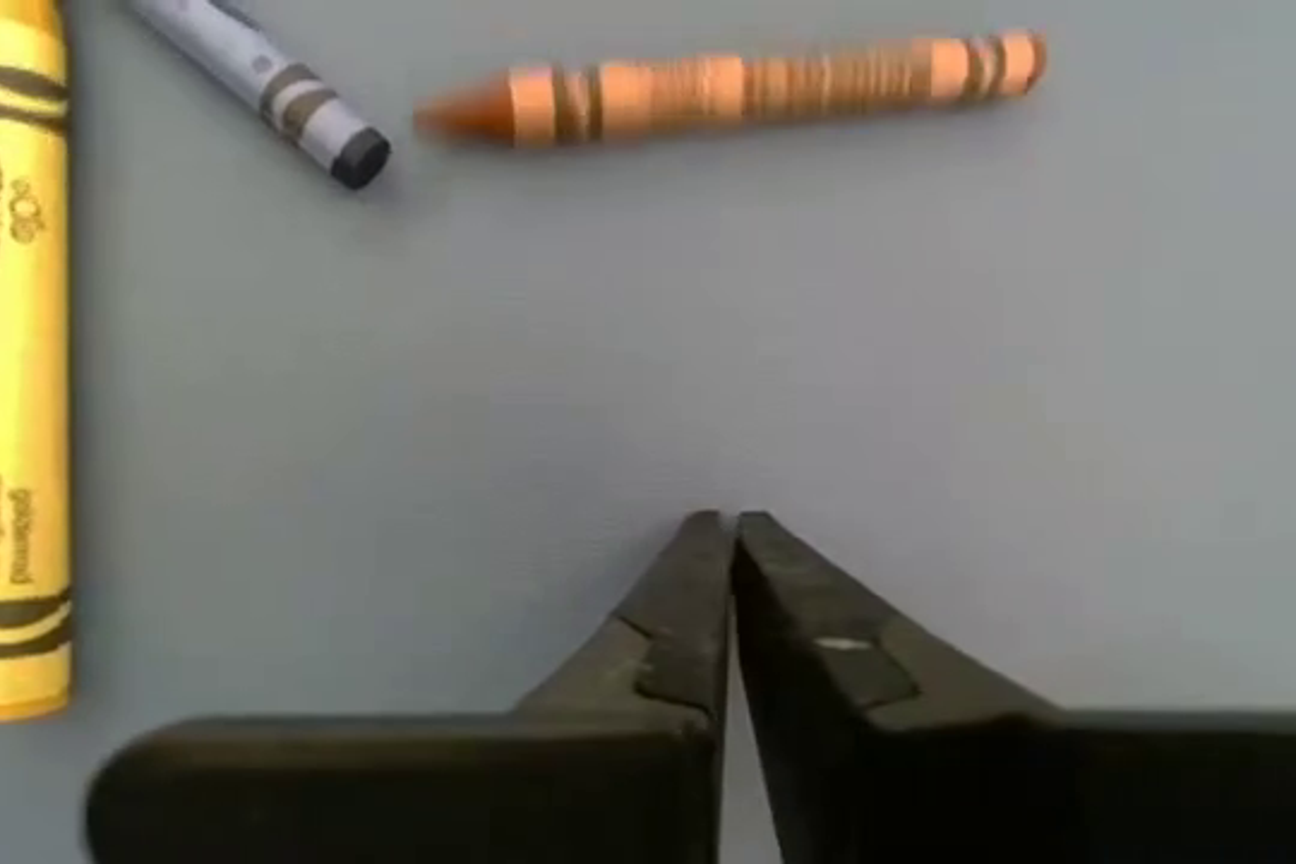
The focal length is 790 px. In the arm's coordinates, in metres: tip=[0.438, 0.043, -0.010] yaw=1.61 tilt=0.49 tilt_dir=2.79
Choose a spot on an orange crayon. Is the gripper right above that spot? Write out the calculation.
Orange crayon: pixel (740, 90)
Going straight down, the gripper lands at: (717, 566)
Gap right in the image: about 0.001 m
Gap up in the image: about 0.064 m
Image right, in the arm's axes = (cos(yaw), sin(yaw)) = (cos(1.61), sin(1.61)) = (-0.039, 0.999)
Image up, in the arm's axes = (-sin(yaw), cos(yaw)) = (-0.999, -0.039)
Move = gap right * image right + gap up * image up = 0.001 * (-0.039, 0.999) + 0.064 * (-0.999, -0.039) = (-0.064, -0.001) m
Target = tip + move = (0.438, 0.043) + (-0.064, -0.001) = (0.374, 0.042) m
Length of the move = sqrt((-0.064)^2 + (-0.001)^2) = 0.064 m
Lined up (within 0.02 m)? 0.064 >= 0.02, so no
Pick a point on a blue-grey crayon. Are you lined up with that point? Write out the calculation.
Blue-grey crayon: pixel (260, 85)
Going straight down, the gripper lands at: (717, 566)
Gap right in the image: about -0.060 m
Gap up in the image: about 0.058 m
Image right, in the arm's axes = (cos(yaw), sin(yaw)) = (cos(1.61), sin(1.61)) = (-0.039, 0.999)
Image up, in the arm's axes = (-sin(yaw), cos(yaw)) = (-0.999, -0.039)
Move = gap right * image right + gap up * image up = -0.060 * (-0.039, 0.999) + 0.058 * (-0.999, -0.039) = (-0.056, -0.062) m
Target = tip + move = (0.438, 0.043) + (-0.056, -0.062) = (0.382, -0.019) m
Length of the move = sqrt((-0.056)^2 + (-0.062)^2) = 0.084 m
Lined up (within 0.02 m)? 0.084 >= 0.02, so no
